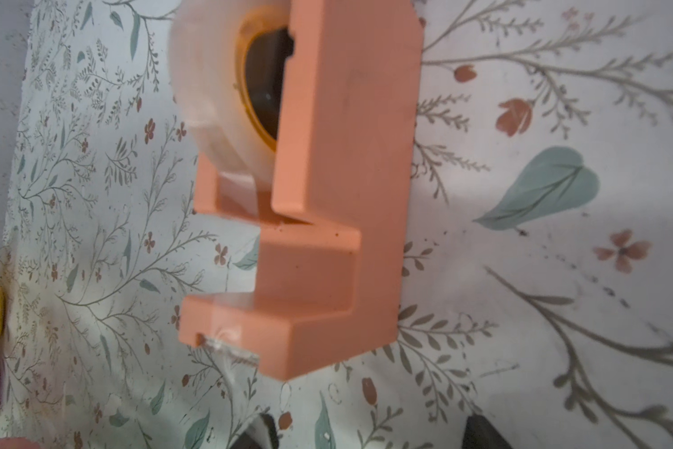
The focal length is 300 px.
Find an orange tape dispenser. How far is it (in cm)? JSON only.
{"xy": [295, 79], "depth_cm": 6.9}
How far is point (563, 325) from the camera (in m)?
0.088
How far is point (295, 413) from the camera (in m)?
0.137
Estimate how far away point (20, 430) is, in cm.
32.7
